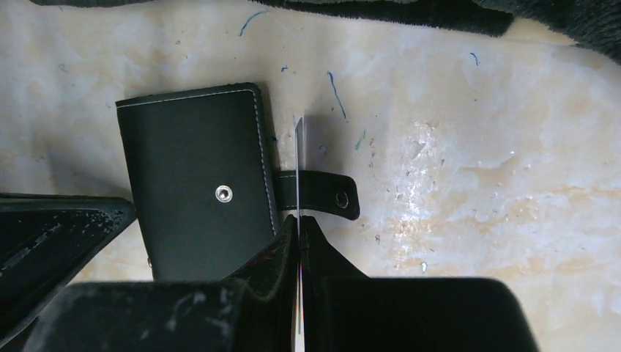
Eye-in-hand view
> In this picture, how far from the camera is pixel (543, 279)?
16.8 cm.
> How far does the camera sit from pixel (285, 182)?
16.3 cm.
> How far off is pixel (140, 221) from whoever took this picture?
17.3 cm.
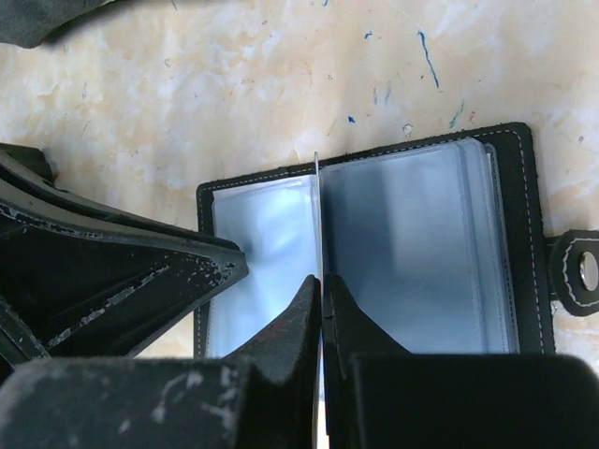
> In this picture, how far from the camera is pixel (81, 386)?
3.4 cm.
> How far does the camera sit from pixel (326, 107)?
17.9 cm.
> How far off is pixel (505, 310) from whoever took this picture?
13.2 cm.
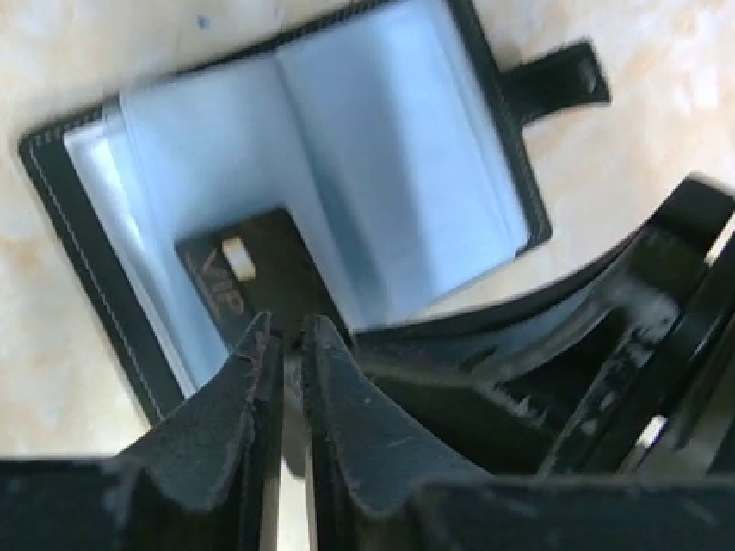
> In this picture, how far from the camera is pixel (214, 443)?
8.5 cm.
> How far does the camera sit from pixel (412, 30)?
24.4 cm.
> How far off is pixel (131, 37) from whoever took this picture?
21.7 cm.
